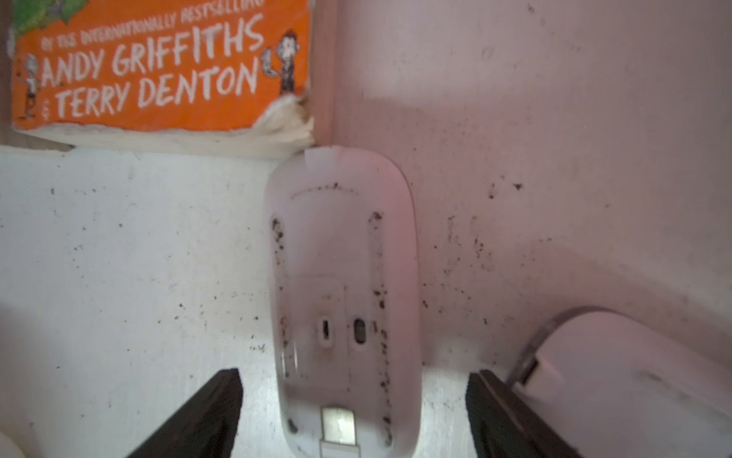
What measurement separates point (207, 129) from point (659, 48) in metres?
0.153

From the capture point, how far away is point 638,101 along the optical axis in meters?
0.097

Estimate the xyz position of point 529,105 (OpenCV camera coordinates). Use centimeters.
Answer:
(6.0, -4.2, 10.2)

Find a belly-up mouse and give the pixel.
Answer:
[344, 284]

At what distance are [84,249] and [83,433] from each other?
9.4 centimetres

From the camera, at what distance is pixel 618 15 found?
0.316 ft

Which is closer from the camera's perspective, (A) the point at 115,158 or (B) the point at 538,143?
(B) the point at 538,143

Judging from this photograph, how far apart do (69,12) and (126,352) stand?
0.454 feet

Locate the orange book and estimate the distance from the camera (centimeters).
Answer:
(154, 66), 9.0 centimeters

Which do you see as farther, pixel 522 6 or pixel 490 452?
pixel 522 6

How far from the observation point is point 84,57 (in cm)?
9.7

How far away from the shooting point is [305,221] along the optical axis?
0.290 ft

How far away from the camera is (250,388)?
0.408ft

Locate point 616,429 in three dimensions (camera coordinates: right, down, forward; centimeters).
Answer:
(7.2, 5.4, 8.0)

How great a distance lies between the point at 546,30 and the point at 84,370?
0.840 ft

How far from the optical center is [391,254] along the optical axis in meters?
0.086

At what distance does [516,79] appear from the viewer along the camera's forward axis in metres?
0.102

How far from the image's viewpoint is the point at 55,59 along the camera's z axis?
0.327ft

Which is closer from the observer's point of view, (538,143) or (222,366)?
(538,143)
